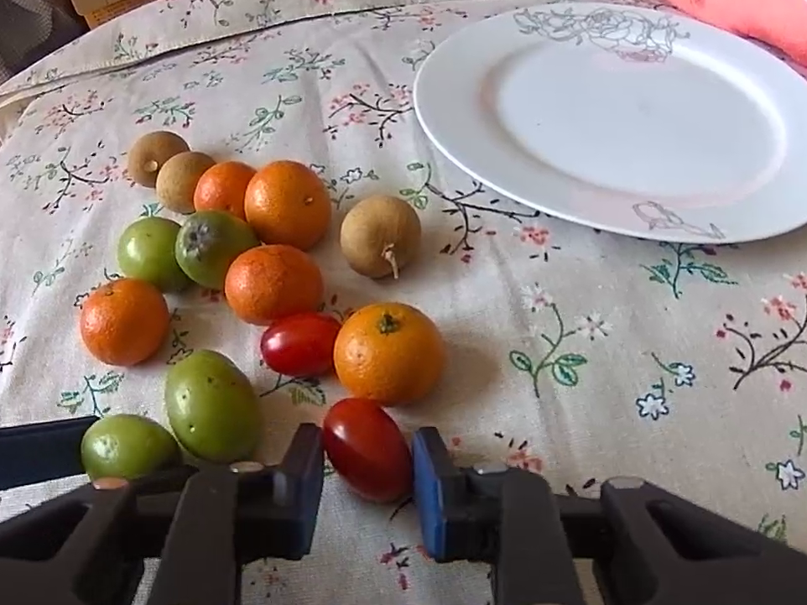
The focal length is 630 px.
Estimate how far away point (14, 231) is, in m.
0.299
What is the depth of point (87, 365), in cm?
22.6
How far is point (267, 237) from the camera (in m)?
0.228
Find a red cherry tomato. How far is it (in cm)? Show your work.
Location: (367, 460)
Opposite edges: (340, 475), (399, 426)
Size in pixels = sqrt((399 - 340)^2 + (475 - 426)^2) = 77 px
Physical size ≈ 1.9 cm
Depth = focal length * physical size / size in pixels = 630 * 1.9 / 77 = 15.5 cm
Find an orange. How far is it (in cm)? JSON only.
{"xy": [390, 352], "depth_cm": 17.2}
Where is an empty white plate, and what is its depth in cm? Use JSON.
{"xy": [629, 132], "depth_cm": 25.0}
